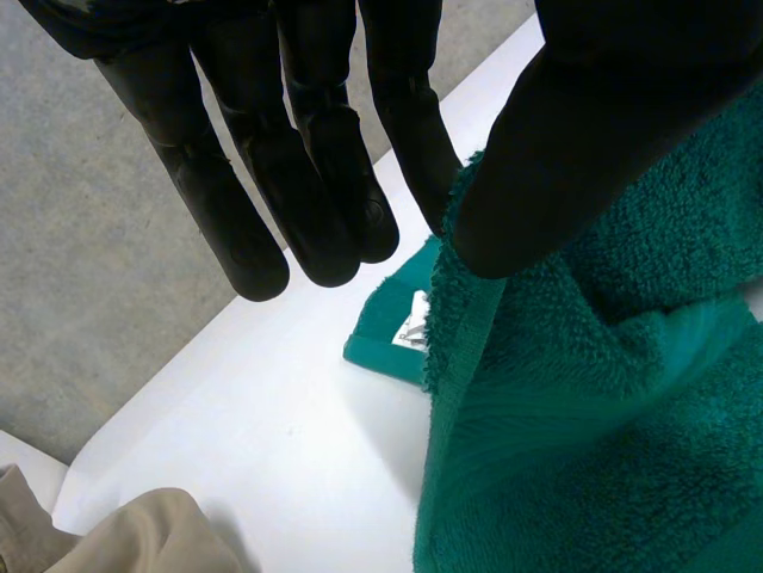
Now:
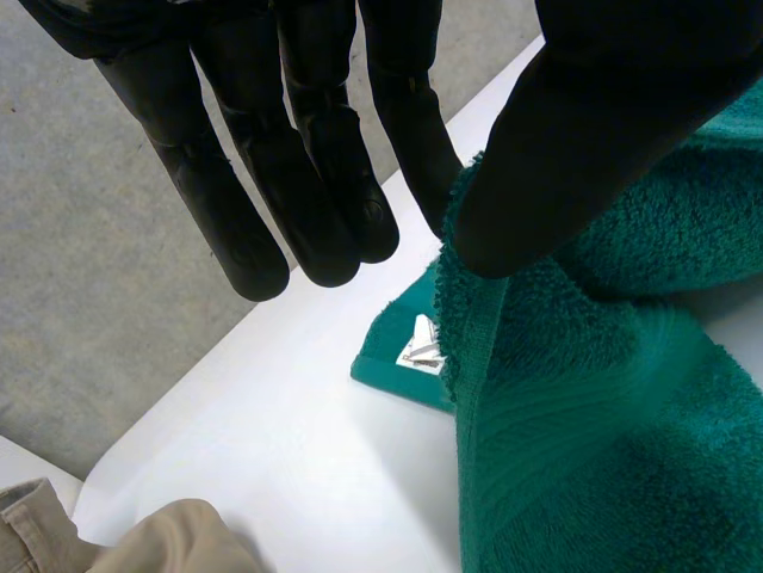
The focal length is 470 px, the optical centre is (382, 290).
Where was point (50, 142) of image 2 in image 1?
[25, 109]
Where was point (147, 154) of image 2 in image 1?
[130, 125]
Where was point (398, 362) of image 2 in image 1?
[394, 341]
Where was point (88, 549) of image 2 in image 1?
[64, 539]
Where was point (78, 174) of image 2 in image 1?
[56, 145]
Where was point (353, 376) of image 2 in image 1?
[346, 357]
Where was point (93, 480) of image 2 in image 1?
[79, 464]
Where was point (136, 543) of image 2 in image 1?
[105, 536]
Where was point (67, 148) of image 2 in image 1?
[43, 116]
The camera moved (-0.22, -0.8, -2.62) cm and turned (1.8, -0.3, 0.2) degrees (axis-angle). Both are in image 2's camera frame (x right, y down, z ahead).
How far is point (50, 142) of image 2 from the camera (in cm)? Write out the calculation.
In image 1: (25, 109)
Lens distortion: small
Without the rotation = (25, 109) rotated by (-1.8, 0.3, -0.2) degrees = (32, 128)
Disparity in x = 32 - 50 = -18 px
Pixels from centre = 32 - 382 = -350 px
Depth = (focal length × move right - pixels from centre × move ahead) / disparity = (470 × (-0.22) - (-350) × (-2.62)) / (-18) = (-103.4 - 917) / (-18) = -1020.4 / (-18) = 56.7 cm
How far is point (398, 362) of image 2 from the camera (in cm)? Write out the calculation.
In image 1: (394, 341)
Lens distortion: small
Without the rotation = (394, 341) rotated by (-1.8, 0.3, -0.2) degrees = (397, 356)
Disparity in y = 356 - 362 = -6 px, too small to triangulate
Depth by eye ≈ 34.4 cm
